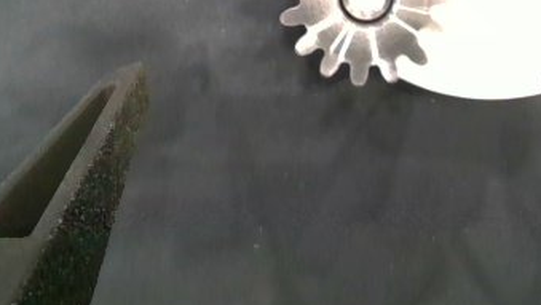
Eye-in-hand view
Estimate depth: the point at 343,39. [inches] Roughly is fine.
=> 6 in
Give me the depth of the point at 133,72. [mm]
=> 119 mm
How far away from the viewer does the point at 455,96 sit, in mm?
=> 183 mm
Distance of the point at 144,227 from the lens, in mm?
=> 220 mm
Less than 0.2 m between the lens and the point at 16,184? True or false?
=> True
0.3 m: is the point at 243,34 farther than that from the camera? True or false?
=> False
